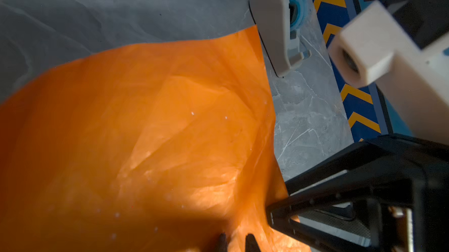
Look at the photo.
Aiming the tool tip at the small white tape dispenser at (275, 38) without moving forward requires 5.7 cm right and 11.0 cm up.
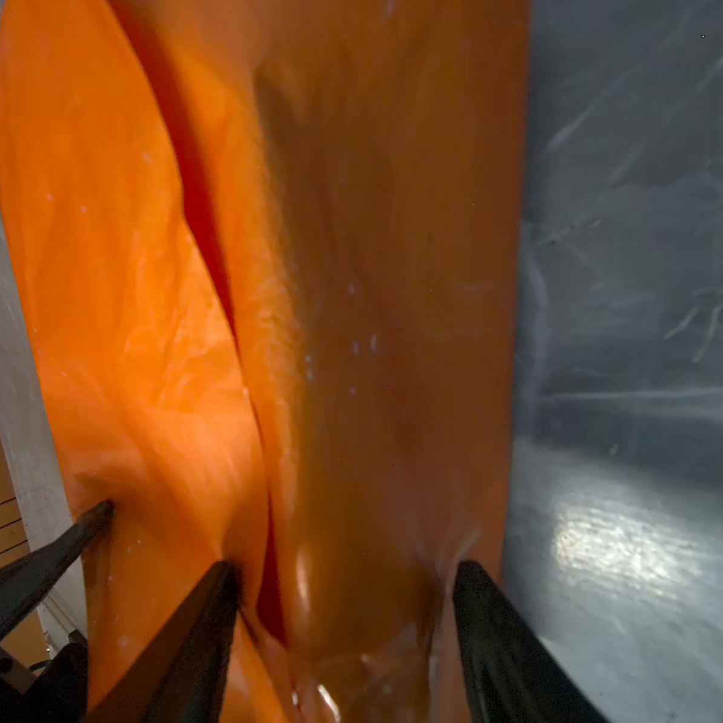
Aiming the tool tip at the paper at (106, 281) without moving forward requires 5.5 cm left and 6.0 cm up.
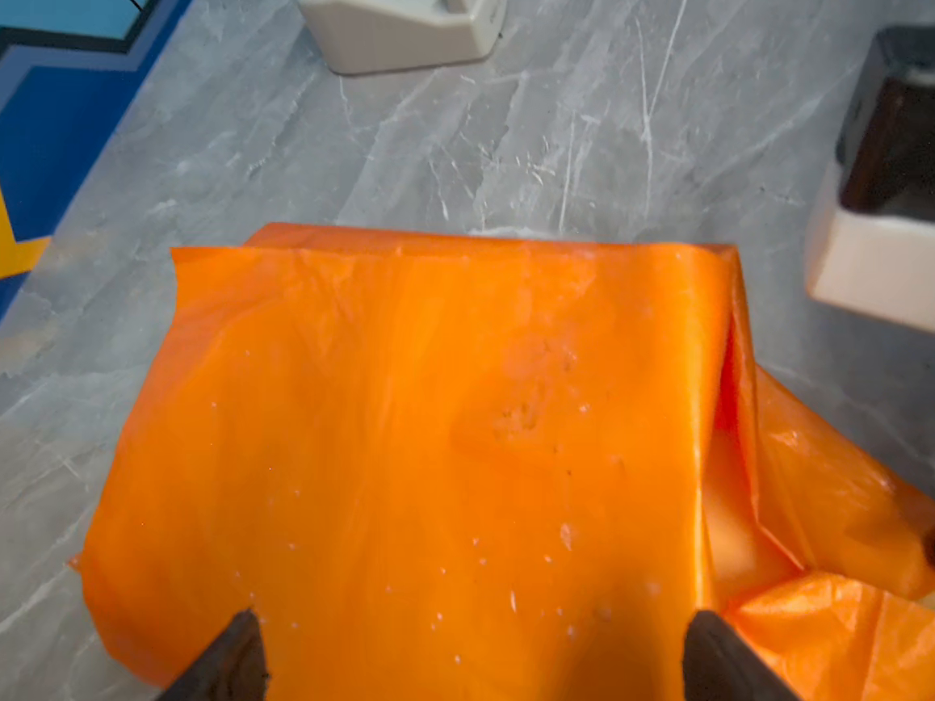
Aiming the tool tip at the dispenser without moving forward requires 4.2 cm left and 10.3 cm up.
